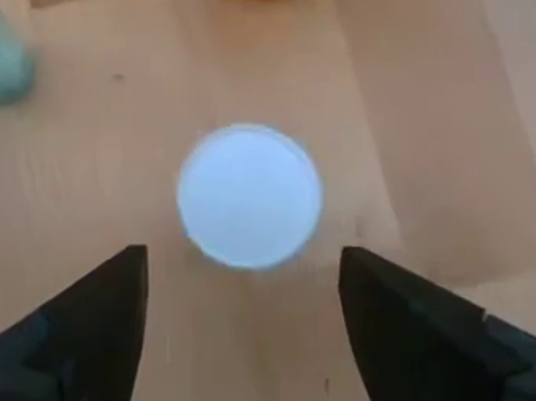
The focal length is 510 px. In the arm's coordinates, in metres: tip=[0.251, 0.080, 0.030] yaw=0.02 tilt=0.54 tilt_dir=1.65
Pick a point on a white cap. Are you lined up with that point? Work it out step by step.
White cap: pixel (249, 191)
Going straight down, the gripper lands at: (249, 277)
Gap right in the image ≈ -0.001 m
Gap up in the image ≈ 0.015 m
Image right, in the arm's axes = (cos(yaw), sin(yaw)) = (cos(0.02), sin(0.02)) = (1.000, 0.020)
Image up, in the arm's axes = (-sin(yaw), cos(yaw)) = (-0.020, 1.000)
Move = gap right × image right + gap up × image up = -0.001 × (1.000, 0.020) + 0.015 × (-0.020, 1.000) = (-0.001, 0.015) m
New position = tip + move = (0.251, 0.080) + (-0.001, 0.015) = (0.250, 0.095) m
Length of the move = √((-0.001)² + 0.015²) = 0.015 m
Lined up (within 0.02 m)? 0.015 < 0.02, so yes
